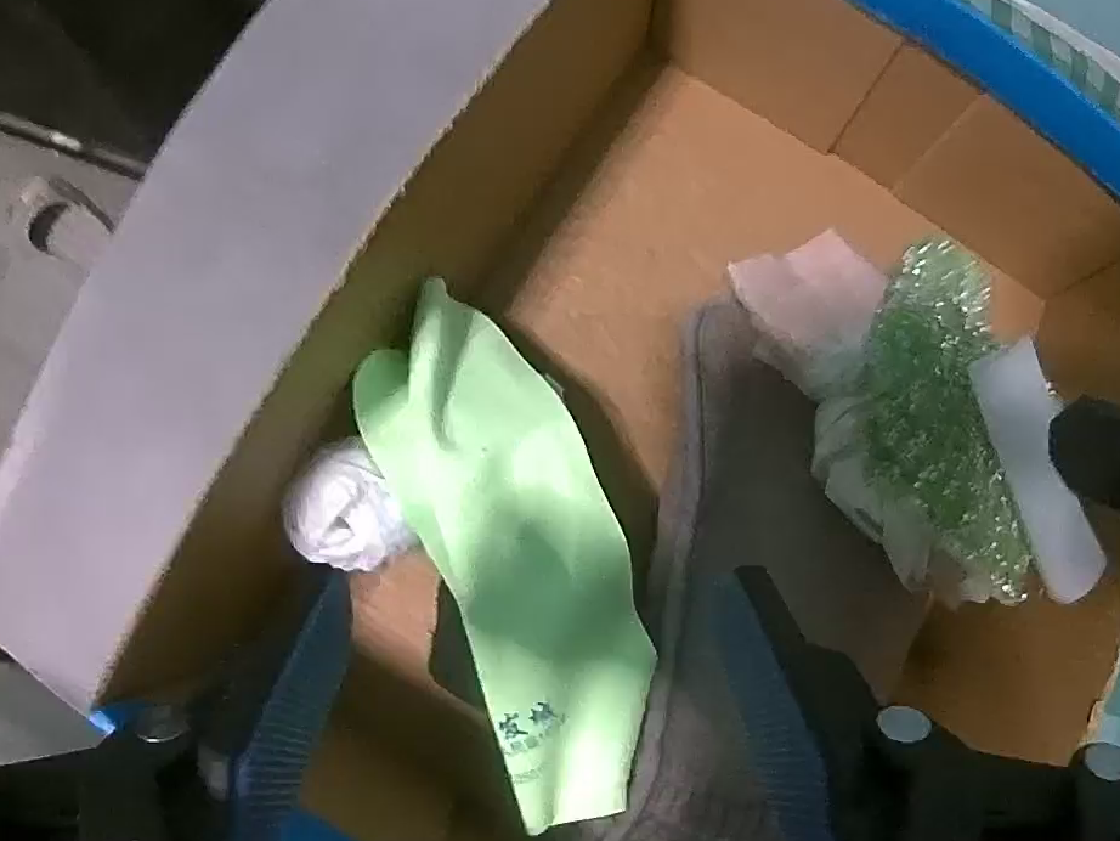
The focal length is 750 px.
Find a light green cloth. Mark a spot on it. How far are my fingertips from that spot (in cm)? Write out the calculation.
Where the fingertips would meet: pixel (527, 576), depth ≈ 13.1 cm
Light green cloth: pixel (482, 461), depth ≈ 20.7 cm
Forward = object depth - fingertip depth = 20.7 - 13.1 = 7.6 cm
Right of the fingertips ≈ -1.3 cm
Down from the fingertips ≈ -1.3 cm
Straight-line distance = √(forward² + right² + down²) = √(7.6² + (-1.3)² + (-1.3)²) = 7.8 cm
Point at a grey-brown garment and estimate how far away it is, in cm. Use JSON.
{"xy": [699, 833], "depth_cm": 18.3}
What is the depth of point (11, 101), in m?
0.749
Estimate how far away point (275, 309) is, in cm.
27.6
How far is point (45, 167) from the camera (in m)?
1.061
